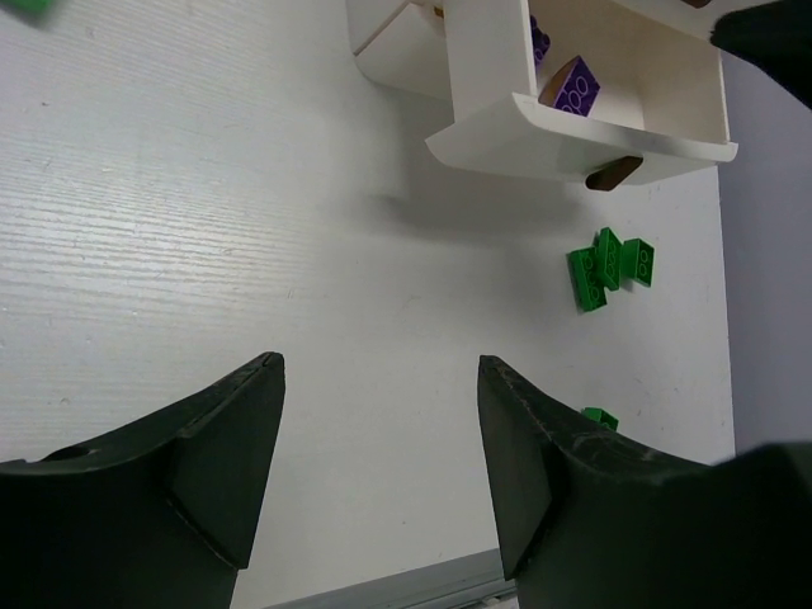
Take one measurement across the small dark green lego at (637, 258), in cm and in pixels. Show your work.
Real size ≈ 4.6 cm
Edges: (636, 281), (639, 239)
Size in pixels = sqrt((639 - 636)^2 + (281 - 239)^2) = 42 px
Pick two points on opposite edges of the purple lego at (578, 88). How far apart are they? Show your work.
Real size ≈ 3.6 cm
Edges: (554, 76), (596, 97)
Size in pixels = sqrt((596 - 554)^2 + (97 - 76)^2) = 47 px
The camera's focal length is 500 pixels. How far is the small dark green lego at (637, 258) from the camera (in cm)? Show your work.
Distance from the camera = focal length * real size / size in pixels = 500 * 4.6 / 42 = 54.8 cm
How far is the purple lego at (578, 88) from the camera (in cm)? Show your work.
Distance from the camera = focal length * real size / size in pixels = 500 * 3.6 / 47 = 38.3 cm
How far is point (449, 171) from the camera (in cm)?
42.9
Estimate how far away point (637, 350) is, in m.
0.564
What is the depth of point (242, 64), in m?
0.334
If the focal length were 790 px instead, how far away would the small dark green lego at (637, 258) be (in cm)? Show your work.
Distance from the camera = focal length * real size / size in pixels = 790 * 4.6 / 42 = 86.5 cm
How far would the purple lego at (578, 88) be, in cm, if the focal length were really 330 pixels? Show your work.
Distance from the camera = focal length * real size / size in pixels = 330 * 3.6 / 47 = 25.3 cm
